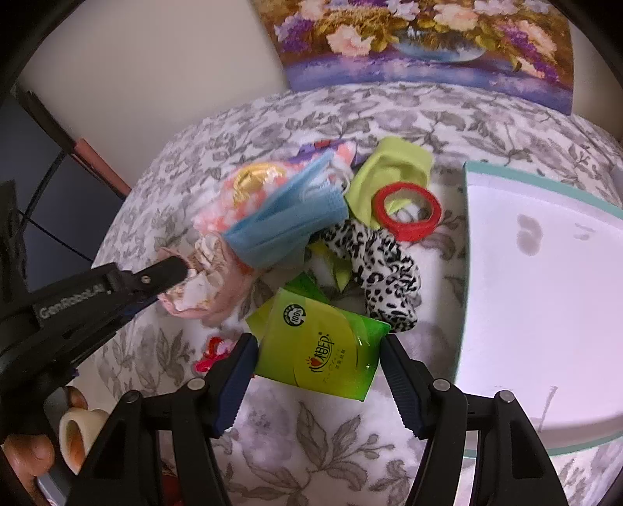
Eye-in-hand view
What's the depth of the green tissue pack at pixel (323, 346) in this frame? Roughly is fine. The camera is 111 mm from the green tissue pack at pixel (323, 346).
Checking: how far is the surface at (463, 231) from my camera right now? Roughly is fine. 180 mm.
Pick the farther one: the surface at (142, 255) or the surface at (389, 399). The surface at (142, 255).
From this vantage point, how far off is the surface at (377, 269)? Roughly is fine. That's 134 mm.
